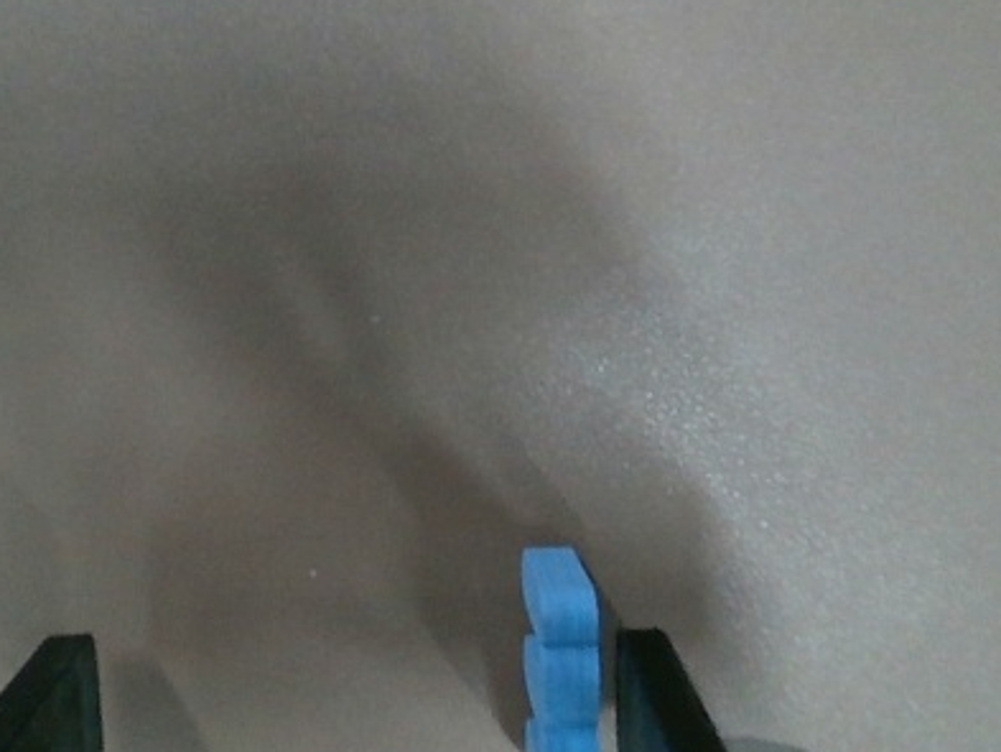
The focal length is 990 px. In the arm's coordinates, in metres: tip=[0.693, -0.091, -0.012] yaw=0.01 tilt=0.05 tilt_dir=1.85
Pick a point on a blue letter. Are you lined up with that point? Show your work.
Blue letter: at (561, 720)
Spot straight below the gripper: (358, 656)
Offset right in the image ≈ 0.029 m
Offset up in the image ≈ 0.005 m (measured in the arm's xy plane; from this camera angle, the point appears below the landing spot)
Image right, in the arm's axes = (cos(yaw), sin(yaw)) = (cos(0.01), sin(0.01)) = (1.000, 0.010)
Image up, in the arm's axes = (-sin(yaw), cos(yaw)) = (-0.010, 1.000)
Move = offset right · image right + offset up · image up = 0.029 · (1.000, 0.010) + 0.005 · (-0.010, 1.000) = (0.029, 0.005) m
Goal = tip + move = (0.693, -0.091) + (0.029, 0.005) = (0.722, -0.086) m
Distance to move = √(0.029² + 0.005²) = 0.029 m
Lined up (within 0.02 m)? 0.029 ≥ 0.02, so no
